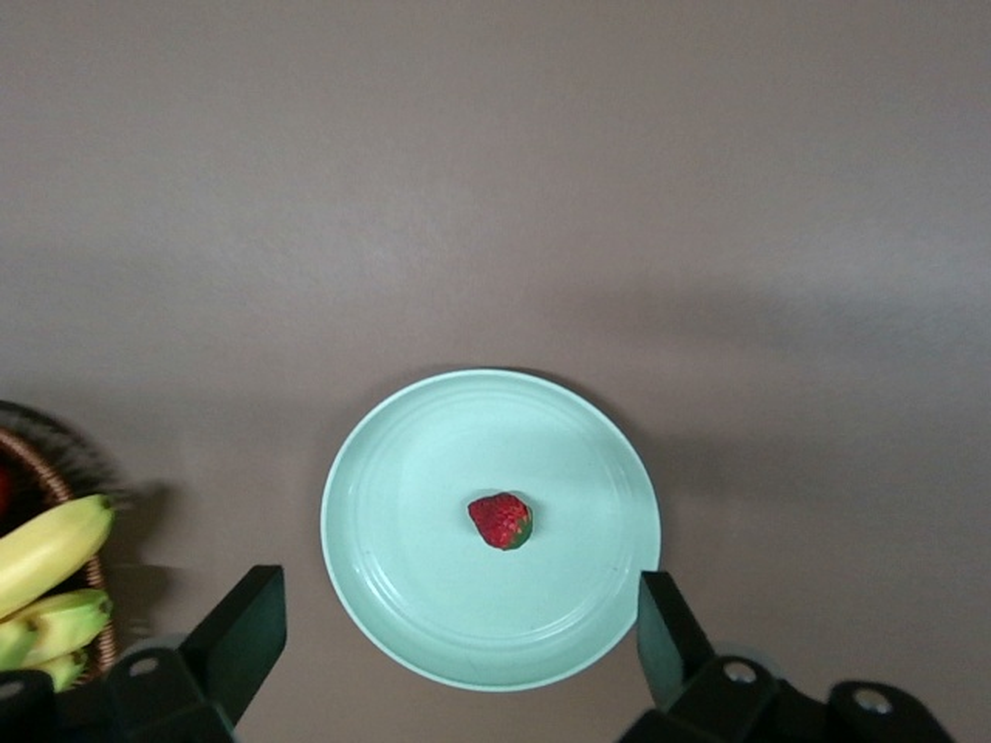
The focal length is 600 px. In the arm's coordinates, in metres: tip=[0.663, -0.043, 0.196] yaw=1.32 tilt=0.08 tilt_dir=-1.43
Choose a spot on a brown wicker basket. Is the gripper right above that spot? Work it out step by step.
Brown wicker basket: pixel (42, 486)
Where the gripper would land: (509, 442)
Gap right in the picture ≈ -0.298 m
Gap up in the picture ≈ -0.027 m
Picture right, in the arm's axes = (cos(yaw), sin(yaw)) = (cos(1.32), sin(1.32)) = (0.248, 0.969)
Picture up, in the arm's axes = (-sin(yaw), cos(yaw)) = (-0.969, 0.248)
Move = gap right × picture right + gap up × picture up = -0.298 × (0.248, 0.969) + (-0.027) × (-0.969, 0.248) = (-0.048, -0.295) m
Goal = tip + move = (0.663, -0.043) + (-0.048, -0.295) = (0.615, -0.338) m
Distance to move = √((-0.048)² + (-0.295)²) = 0.299 m
Lined up (within 0.02 m)? 0.299 ≥ 0.02, so no
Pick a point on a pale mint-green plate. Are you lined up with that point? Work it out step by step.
Pale mint-green plate: pixel (473, 615)
Where the gripper would land: (509, 442)
Gap right in the picture ≈ -0.025 m
Gap up in the picture ≈ -0.113 m
Picture right, in the arm's axes = (cos(yaw), sin(yaw)) = (cos(1.32), sin(1.32)) = (0.248, 0.969)
Picture up, in the arm's axes = (-sin(yaw), cos(yaw)) = (-0.969, 0.248)
Move = gap right × picture right + gap up × picture up = -0.025 × (0.248, 0.969) + (-0.113) × (-0.969, 0.248) = (0.103, -0.052) m
Goal = tip + move = (0.663, -0.043) + (0.103, -0.052) = (0.766, -0.095) m
Distance to move = √(0.103² + (-0.052)²) = 0.115 m
Lined up (within 0.02 m)? 0.115 ≥ 0.02, so no
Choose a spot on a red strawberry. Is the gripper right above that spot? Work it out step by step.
Red strawberry: pixel (504, 519)
Where the gripper would land: (509, 442)
Gap right in the picture ≈ -0.002 m
Gap up in the picture ≈ -0.040 m
Picture right, in the arm's axes = (cos(yaw), sin(yaw)) = (cos(1.32), sin(1.32)) = (0.248, 0.969)
Picture up, in the arm's axes = (-sin(yaw), cos(yaw)) = (-0.969, 0.248)
Move = gap right × picture right + gap up × picture up = -0.002 × (0.248, 0.969) + (-0.040) × (-0.969, 0.248) = (0.038, -0.012) m
Goal = tip + move = (0.663, -0.043) + (0.038, -0.012) = (0.701, -0.055) m
Distance to move = √(0.038² + (-0.012)²) = 0.040 m
Lined up (within 0.02 m)? 0.040 ≥ 0.02, so no
